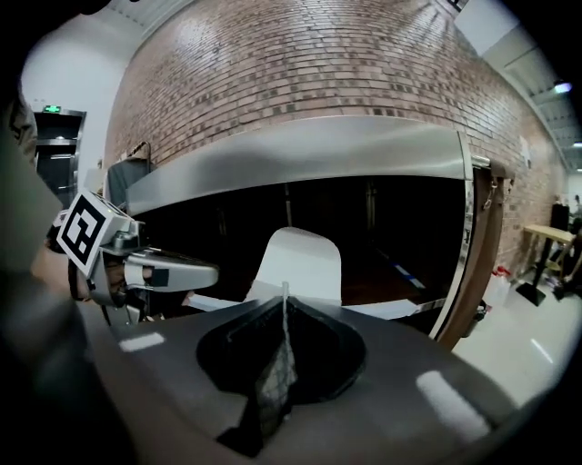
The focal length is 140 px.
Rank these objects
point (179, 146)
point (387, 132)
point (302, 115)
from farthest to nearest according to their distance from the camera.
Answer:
point (179, 146) > point (302, 115) > point (387, 132)

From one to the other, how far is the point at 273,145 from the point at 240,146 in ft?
0.156

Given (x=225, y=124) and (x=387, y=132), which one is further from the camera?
(x=225, y=124)

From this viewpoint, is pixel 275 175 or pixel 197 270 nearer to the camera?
pixel 197 270

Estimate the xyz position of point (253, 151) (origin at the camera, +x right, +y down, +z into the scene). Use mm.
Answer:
(-48, -107, 166)

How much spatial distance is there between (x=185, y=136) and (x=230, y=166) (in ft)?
3.310

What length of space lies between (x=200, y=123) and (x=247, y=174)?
0.967 m

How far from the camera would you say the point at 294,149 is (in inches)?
6.19

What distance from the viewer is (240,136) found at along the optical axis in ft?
0.537

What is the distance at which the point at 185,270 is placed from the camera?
0.402ft

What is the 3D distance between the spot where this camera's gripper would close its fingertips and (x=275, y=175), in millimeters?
140

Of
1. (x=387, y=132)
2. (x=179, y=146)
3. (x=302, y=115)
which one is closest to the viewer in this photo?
(x=387, y=132)

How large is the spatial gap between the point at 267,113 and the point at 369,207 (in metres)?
0.704

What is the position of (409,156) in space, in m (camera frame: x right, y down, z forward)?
(0.157, -0.097, 0.133)

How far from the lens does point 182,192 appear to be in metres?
0.203

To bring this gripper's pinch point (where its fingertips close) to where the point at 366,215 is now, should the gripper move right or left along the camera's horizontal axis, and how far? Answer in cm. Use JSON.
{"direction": "right", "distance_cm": 35.2}

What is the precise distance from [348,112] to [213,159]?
72.6 cm

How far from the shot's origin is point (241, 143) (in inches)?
6.53

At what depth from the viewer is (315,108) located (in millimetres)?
556

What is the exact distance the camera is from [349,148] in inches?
5.74

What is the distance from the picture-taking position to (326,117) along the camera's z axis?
140 millimetres

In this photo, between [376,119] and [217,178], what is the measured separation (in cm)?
23.3

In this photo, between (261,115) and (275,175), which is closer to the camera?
(275,175)

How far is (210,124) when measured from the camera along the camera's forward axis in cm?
66.9

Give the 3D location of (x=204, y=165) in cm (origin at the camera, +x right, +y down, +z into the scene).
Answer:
(-13.2, -10.2, 18.3)

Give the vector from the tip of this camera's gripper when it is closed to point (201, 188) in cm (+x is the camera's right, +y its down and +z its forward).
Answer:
(-13.3, -12.1, 8.7)
